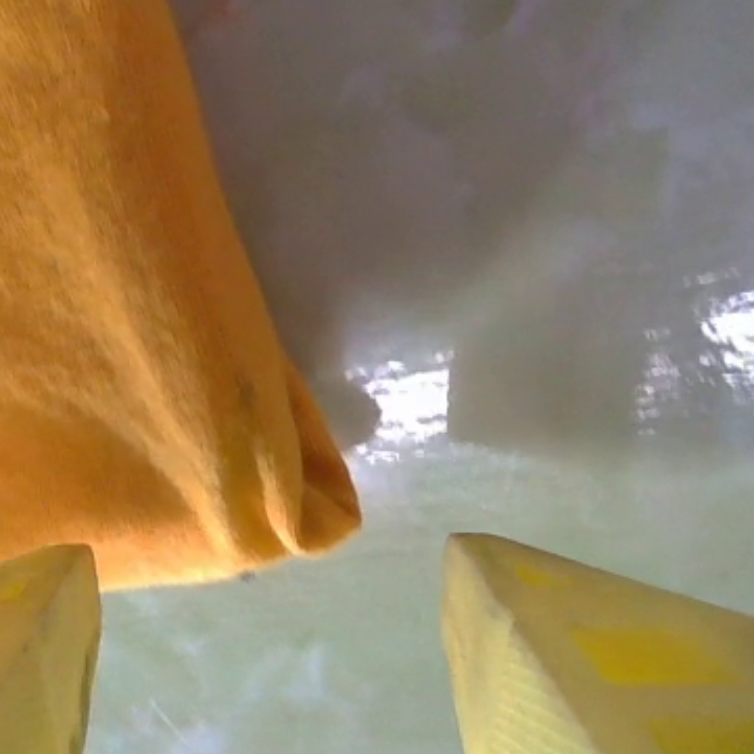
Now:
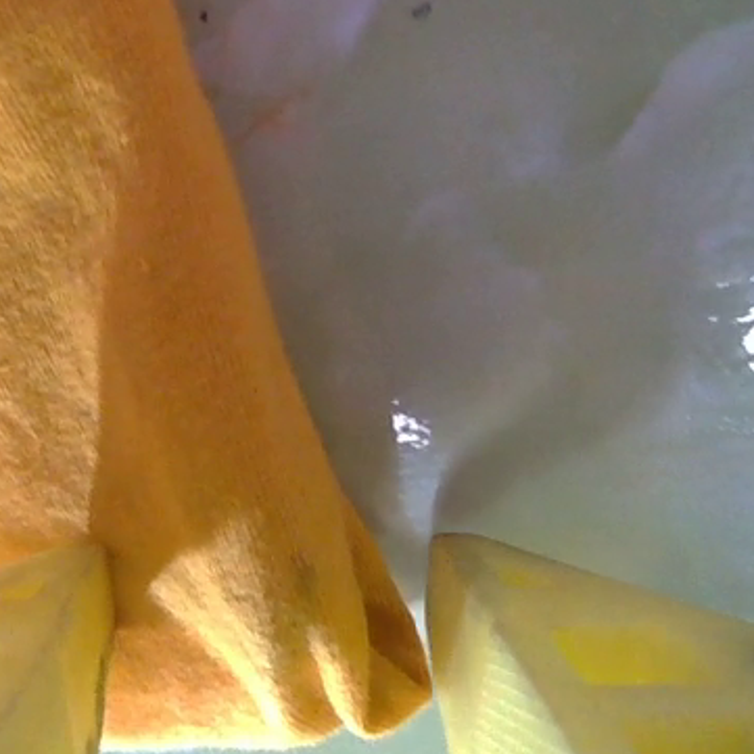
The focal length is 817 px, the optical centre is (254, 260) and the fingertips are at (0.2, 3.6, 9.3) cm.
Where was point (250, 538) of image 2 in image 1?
[197, 356]
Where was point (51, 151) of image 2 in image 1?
[24, 17]
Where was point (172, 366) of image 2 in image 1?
[129, 202]
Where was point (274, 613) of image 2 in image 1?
[219, 425]
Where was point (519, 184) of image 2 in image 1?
[427, 58]
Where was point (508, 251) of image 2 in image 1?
[420, 119]
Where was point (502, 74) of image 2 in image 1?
out of view
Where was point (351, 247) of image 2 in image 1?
[288, 120]
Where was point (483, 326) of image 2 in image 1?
[401, 187]
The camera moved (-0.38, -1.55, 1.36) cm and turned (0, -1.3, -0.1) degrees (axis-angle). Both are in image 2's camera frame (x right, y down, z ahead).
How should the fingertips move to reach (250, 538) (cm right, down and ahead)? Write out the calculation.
Match in image 1: (197, 356)
Lens distortion: small
Corrected for the turn = (197, 356) rotated by (0, 1.3, 0.1) degrees = (215, 356)
Disparity in y = 356 - 538 = -182 px
Pixels from centre = 356 - 260 = 96 px
Depth = (focal length * move down - pixels from centre * move ahead) / disparity = (817 * (-1.55) - 96 * 1.36) / (-182) = (-1266.35 - 130.56) / (-182) = -1396.91 / (-182) = 7.7 cm
Right of the camera = (x - centre x) * depth / focal length = (250 - 254) * 7.7 / 817 = 0.0 cm
Down from the camera = (y - centre y) * depth / focal length = (538 - 260) * 7.7 / 817 = 2.6 cm
From the fingertips = (right, down, depth) - fingertips = (0.0, 2.6, 7.7) - (0.2, 3.6, 9.3) = (-0.2, -1.0, -1.6) cm
If I closed now, would that point be between the fingertips? maybe
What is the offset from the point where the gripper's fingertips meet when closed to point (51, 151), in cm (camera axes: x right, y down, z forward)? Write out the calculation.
Match in image 1: (24, 17)
Lens distortion: small
Corrected for the turn = (24, 17) rotated by (0, 1.3, 0.1) degrees = (44, 18)
Disparity in y = 18 - 151 = -133 px
Pixels from centre = 18 - 260 = -242 px
Depth = (focal length * move down - pixels from centre * move ahead) / disparity = (817 * (-1.55) - (-242) * 1.36) / (-133) = (-1266.35 - (-329.12)) / (-133) = -937.23 / (-133) = 7.0 cm
Right of the camera = (x - centre x) * depth / focal length = (51 - 254) * 7.0 / 817 = -1.7 cm
Down from the camera = (y - centre y) * depth / focal length = (151 - 260) * 7.0 / 817 = -0.9 cm
From the fingertips = (right, down, depth) - fingertips = (-1.7, -0.9, 7.0) - (0.2, 3.6, 9.3) = (-1.9, -4.5, -2.3) cm
If I closed now, would that point be between the fingertips? no
